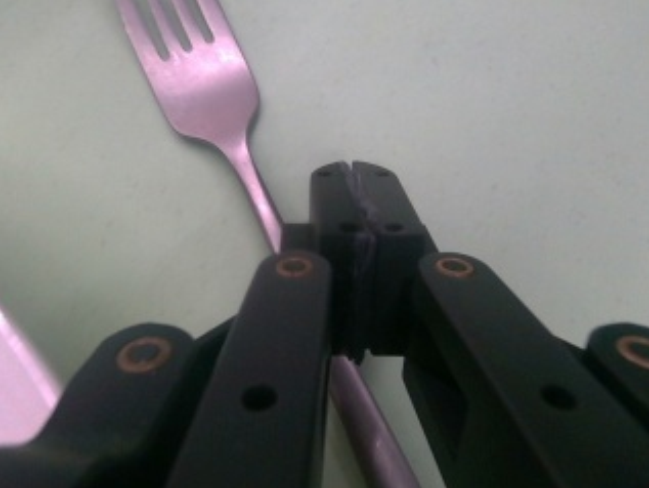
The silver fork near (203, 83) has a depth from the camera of 0.111 meters.
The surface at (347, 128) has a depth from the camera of 0.115 meters.
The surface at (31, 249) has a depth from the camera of 0.103 meters.
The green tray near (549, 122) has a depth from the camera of 0.122 meters.
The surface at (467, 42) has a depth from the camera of 0.121 meters.
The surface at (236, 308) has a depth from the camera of 0.108 meters.
